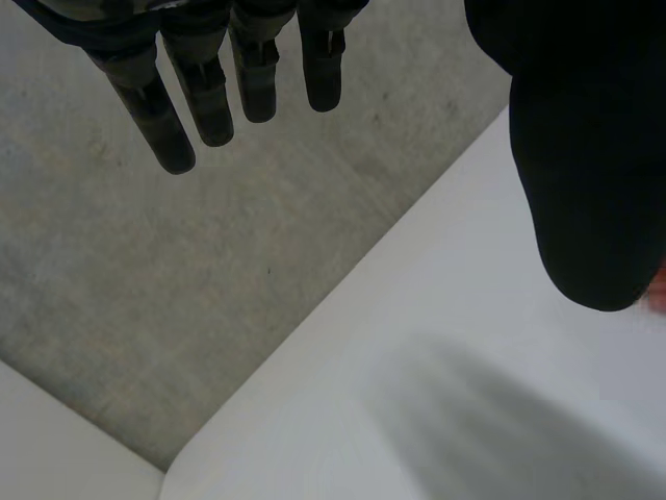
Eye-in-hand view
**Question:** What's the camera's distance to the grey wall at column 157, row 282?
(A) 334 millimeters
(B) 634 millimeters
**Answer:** B

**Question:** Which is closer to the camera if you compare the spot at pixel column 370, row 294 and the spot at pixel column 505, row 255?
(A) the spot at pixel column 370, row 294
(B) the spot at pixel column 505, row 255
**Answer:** B

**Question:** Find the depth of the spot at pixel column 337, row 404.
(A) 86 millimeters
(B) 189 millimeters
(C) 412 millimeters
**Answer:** C

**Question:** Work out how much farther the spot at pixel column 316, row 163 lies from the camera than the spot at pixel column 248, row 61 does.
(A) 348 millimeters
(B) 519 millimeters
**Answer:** B

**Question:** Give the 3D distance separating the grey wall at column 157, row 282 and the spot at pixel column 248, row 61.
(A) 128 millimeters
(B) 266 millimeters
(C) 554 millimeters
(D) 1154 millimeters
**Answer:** C

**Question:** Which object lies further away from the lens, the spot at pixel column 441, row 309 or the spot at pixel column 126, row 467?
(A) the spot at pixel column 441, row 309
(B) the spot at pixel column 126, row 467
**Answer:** B

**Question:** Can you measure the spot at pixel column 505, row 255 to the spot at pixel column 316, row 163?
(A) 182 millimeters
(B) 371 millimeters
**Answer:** B

